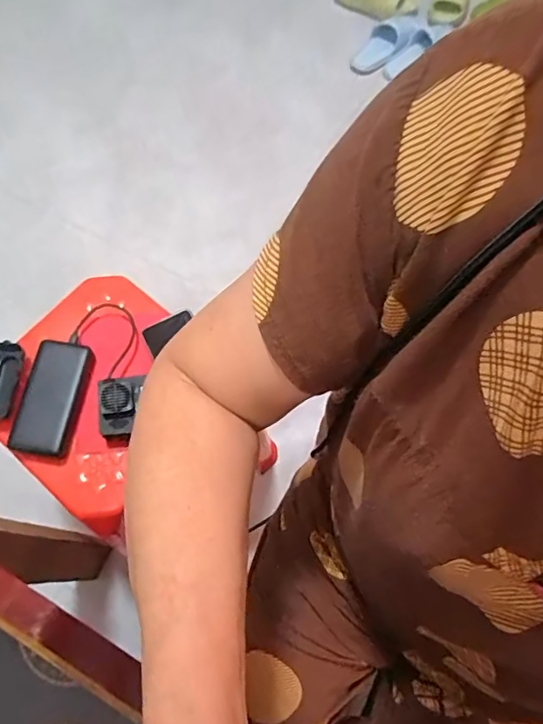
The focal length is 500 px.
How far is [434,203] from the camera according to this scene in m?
0.211

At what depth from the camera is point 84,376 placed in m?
0.663

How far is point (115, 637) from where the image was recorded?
917 millimetres

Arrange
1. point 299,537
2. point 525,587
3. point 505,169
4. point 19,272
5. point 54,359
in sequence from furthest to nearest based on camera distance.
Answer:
1. point 19,272
2. point 54,359
3. point 299,537
4. point 525,587
5. point 505,169

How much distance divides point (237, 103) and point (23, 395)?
4.452 feet

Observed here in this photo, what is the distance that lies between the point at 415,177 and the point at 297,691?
0.432m

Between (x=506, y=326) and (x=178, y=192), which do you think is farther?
(x=178, y=192)

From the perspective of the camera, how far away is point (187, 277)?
127.6 cm

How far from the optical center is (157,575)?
217mm

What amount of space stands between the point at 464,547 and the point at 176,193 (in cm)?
140.5

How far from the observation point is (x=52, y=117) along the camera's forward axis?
5.374ft

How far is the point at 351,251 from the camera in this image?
0.237m

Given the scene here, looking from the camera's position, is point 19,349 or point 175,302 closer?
point 19,349

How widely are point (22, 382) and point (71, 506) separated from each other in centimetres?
18.0

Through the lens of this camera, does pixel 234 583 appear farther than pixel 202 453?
No

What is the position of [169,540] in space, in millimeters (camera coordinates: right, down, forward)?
(-48, 84, 229)

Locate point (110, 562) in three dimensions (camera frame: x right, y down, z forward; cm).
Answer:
(-33.8, 42.1, 100.4)

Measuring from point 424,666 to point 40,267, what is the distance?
1.188 metres

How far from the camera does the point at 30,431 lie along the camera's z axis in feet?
2.057

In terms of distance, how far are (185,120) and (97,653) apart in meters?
1.644

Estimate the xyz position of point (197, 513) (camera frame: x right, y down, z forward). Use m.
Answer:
(-0.037, 0.075, 0.243)

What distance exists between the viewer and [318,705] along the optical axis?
0.443 meters

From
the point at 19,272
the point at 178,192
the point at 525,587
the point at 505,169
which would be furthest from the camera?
the point at 178,192
